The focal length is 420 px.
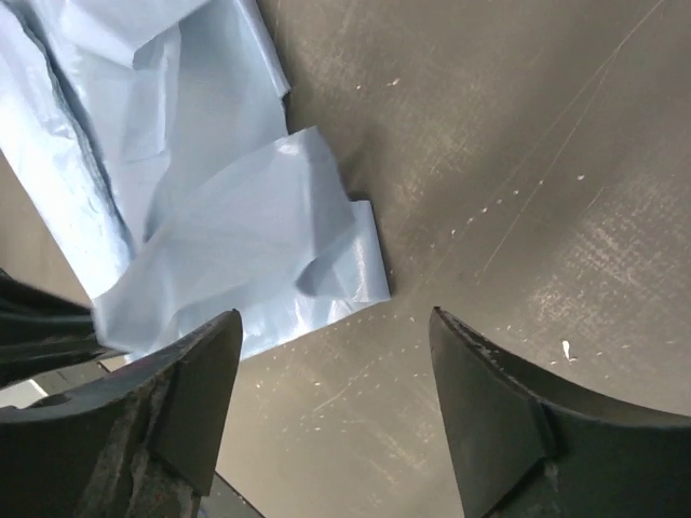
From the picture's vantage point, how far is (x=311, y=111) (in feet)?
0.766

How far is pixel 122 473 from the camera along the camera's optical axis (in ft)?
0.216

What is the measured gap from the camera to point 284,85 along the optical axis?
22.2 cm

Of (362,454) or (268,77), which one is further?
(362,454)

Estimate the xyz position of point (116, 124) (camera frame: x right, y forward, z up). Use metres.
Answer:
(-0.166, 0.303, 0.100)

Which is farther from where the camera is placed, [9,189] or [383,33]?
[9,189]

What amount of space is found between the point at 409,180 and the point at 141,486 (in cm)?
18.4

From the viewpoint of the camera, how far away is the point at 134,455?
2.74 inches

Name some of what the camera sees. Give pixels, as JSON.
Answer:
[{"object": "film", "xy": [216, 216]}]

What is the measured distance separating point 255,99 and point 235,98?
15 mm

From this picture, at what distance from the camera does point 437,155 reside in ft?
0.692

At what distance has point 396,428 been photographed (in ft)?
0.923

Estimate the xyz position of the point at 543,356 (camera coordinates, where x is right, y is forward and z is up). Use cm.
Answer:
(10.4, 22.1, -4.9)

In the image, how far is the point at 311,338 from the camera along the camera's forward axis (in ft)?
0.947

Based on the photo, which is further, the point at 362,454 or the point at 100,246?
the point at 100,246

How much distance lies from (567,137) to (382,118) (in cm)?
8.7

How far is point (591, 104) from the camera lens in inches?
6.92

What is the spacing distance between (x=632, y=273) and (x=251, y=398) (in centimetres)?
27.4
